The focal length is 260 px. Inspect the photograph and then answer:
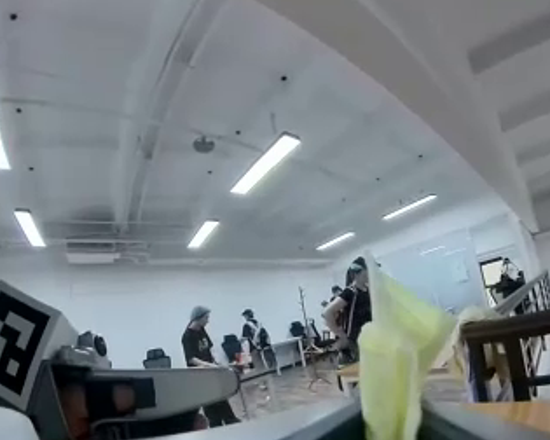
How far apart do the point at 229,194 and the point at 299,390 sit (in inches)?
134.96

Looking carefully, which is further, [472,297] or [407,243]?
[407,243]

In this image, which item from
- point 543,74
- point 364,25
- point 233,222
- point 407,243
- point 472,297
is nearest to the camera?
point 364,25

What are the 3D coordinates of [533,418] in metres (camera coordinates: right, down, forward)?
(0.588, 0.487, 0.308)

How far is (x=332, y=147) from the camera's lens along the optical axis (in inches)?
153.23

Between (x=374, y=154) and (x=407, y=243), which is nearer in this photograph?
(x=374, y=154)

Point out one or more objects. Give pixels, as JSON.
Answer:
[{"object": "cloth", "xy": [390, 357]}]

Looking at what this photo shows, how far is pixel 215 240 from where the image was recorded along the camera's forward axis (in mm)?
5644

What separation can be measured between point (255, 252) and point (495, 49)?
535.9cm

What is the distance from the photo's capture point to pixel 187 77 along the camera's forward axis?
2.397 metres

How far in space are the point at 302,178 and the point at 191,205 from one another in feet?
6.629

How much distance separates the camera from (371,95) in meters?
2.946

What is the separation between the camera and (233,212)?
5.454 metres

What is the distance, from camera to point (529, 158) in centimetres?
323.3

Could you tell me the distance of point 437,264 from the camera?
14.490 ft

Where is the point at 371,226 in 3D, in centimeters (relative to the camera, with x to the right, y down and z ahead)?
(211.1, 9.6, 568.2)

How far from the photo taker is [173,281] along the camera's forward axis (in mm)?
5106

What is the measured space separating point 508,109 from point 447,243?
2755mm
